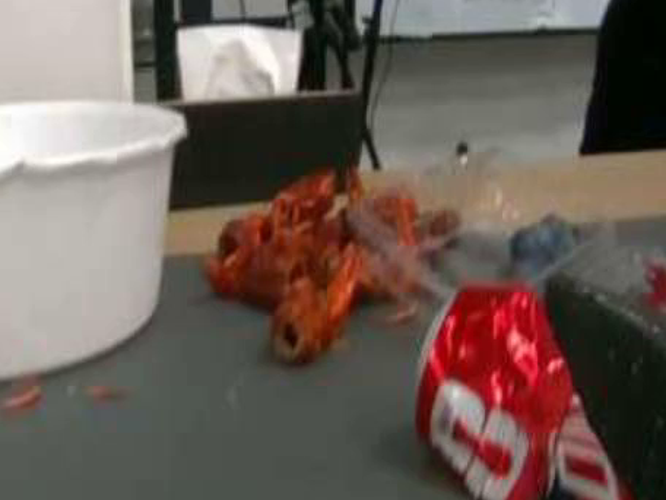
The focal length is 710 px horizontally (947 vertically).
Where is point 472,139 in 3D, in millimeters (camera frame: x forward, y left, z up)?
(3117, -552, 340)

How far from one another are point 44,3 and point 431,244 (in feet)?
1.384

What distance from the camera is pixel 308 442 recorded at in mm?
312

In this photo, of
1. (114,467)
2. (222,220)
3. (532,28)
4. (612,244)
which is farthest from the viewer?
(532,28)

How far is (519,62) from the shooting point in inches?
122.59

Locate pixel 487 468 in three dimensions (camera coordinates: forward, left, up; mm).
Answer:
(275, -54, -60)

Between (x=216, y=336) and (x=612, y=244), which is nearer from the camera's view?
(x=216, y=336)

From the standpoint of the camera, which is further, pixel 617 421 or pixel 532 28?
pixel 532 28

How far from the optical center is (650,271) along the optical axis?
486mm

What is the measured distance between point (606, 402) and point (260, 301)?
0.348 metres

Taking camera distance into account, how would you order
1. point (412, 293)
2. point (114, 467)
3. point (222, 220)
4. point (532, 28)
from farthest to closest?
point (532, 28) > point (222, 220) > point (412, 293) > point (114, 467)

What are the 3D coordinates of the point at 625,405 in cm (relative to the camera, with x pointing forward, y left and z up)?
(10.7, -3.9, -1.6)

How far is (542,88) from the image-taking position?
10.424 feet

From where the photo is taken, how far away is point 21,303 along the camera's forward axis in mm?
333

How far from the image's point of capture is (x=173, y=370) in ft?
1.198

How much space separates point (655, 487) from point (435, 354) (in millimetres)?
192

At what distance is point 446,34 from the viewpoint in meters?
2.808

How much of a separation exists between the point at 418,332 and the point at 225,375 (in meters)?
0.120

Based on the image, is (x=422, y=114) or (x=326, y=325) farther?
(x=422, y=114)

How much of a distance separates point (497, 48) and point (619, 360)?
3087 mm

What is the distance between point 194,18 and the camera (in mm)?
888

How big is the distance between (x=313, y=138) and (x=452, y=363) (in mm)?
440

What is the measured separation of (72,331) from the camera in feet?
1.168
